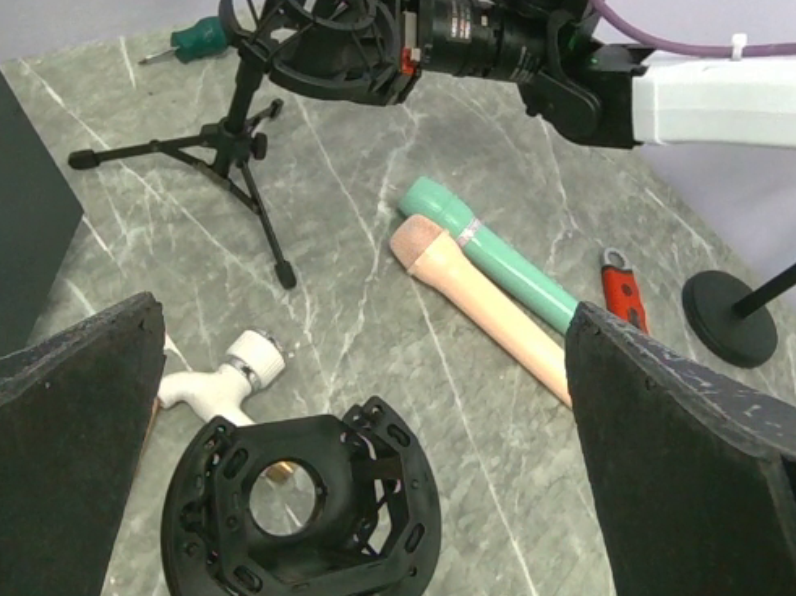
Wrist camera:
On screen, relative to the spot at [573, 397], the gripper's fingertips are higher.
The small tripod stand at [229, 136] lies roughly 40.0 cm from the fingertips.
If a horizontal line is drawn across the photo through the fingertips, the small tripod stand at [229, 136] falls above it.
